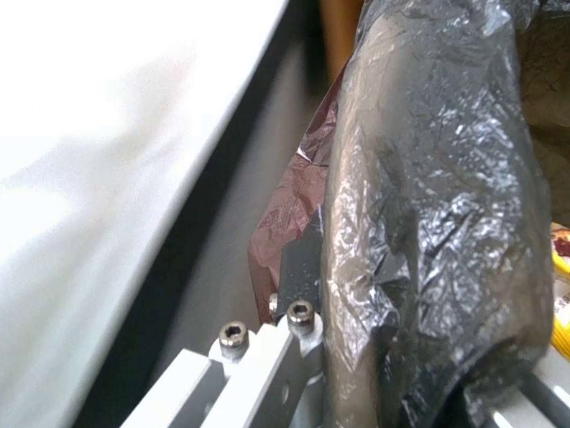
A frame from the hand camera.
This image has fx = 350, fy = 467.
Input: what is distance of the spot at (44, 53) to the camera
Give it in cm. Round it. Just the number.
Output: 15
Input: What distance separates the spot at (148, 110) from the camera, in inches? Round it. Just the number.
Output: 8
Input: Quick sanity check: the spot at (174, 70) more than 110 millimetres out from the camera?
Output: yes
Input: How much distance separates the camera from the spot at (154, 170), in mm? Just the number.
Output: 200
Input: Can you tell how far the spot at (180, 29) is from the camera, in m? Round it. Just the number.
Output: 0.21
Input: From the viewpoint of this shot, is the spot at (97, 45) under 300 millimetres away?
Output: yes
